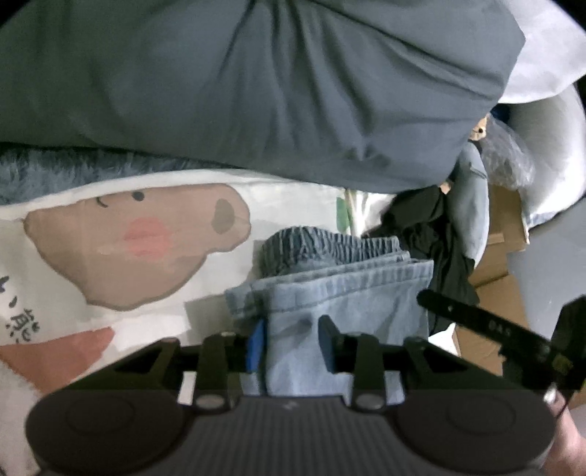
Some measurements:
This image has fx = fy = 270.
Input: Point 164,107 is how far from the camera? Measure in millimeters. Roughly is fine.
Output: 162
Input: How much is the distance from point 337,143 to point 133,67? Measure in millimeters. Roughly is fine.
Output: 225
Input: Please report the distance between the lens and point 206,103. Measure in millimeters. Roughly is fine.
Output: 180
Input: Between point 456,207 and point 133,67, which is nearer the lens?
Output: point 133,67
